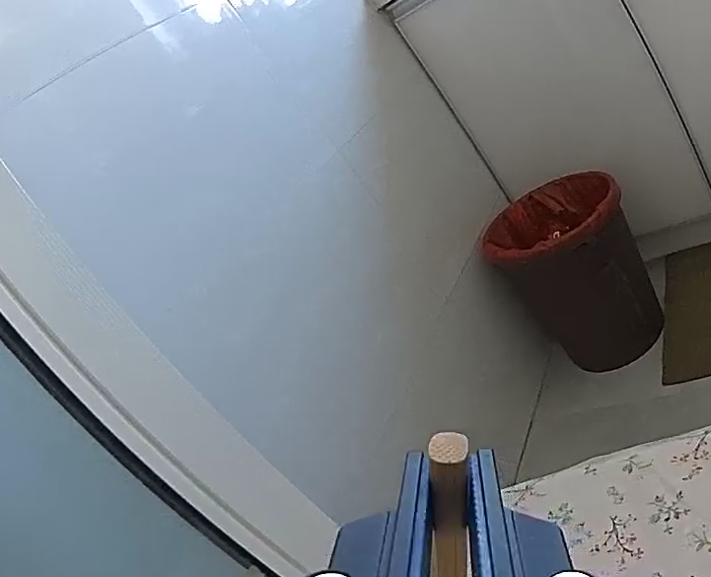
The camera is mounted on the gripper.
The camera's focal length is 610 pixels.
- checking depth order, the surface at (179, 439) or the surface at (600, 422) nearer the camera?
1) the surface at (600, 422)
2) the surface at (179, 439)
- 2) the surface at (179, 439)
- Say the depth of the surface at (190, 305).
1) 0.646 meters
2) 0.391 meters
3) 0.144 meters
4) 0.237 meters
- 1) 0.646 meters
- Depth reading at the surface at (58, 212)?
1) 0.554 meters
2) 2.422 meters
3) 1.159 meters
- 1) 0.554 meters
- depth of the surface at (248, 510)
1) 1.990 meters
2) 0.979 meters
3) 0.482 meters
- 3) 0.482 meters
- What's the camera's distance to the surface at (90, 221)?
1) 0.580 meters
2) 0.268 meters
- 1) 0.580 meters
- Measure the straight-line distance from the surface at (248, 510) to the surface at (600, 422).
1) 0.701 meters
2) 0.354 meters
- 1) 0.701 meters
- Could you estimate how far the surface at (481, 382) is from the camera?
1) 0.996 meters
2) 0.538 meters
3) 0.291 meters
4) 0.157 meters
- 1) 0.996 meters
